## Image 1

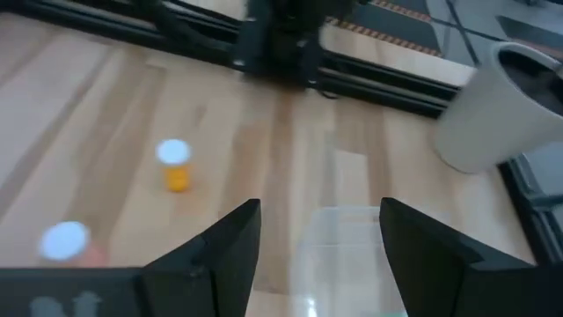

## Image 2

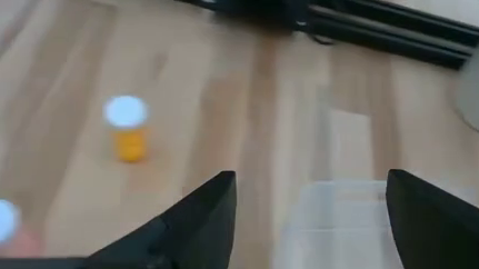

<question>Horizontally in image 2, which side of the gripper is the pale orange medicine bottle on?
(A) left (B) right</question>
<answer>(A)</answer>
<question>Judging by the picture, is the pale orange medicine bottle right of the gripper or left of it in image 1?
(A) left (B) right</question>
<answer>(A)</answer>
